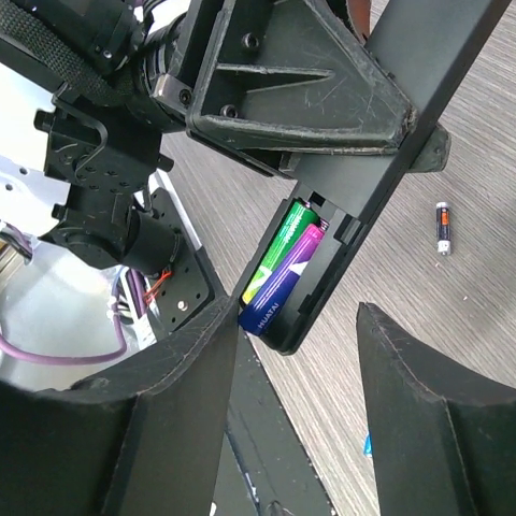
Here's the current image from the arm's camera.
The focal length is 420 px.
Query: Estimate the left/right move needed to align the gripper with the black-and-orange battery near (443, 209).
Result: 11.1 centimetres right
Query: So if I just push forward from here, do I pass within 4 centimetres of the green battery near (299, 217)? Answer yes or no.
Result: yes
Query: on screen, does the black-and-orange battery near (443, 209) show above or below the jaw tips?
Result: above
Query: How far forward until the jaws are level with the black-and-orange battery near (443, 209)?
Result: roughly 15.9 centimetres
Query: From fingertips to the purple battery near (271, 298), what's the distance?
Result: roughly 1.0 centimetres
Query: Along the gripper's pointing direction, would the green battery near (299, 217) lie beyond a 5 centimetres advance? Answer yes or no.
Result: no
